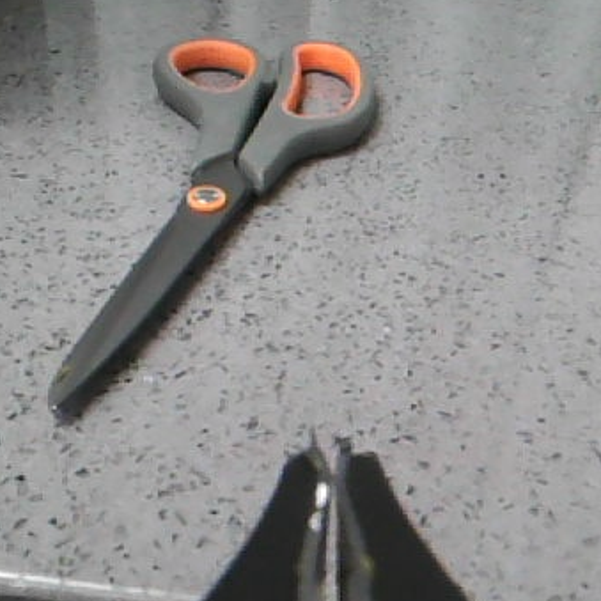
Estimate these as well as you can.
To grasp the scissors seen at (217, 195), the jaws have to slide left.
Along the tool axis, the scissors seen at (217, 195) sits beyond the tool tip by 13.5cm.
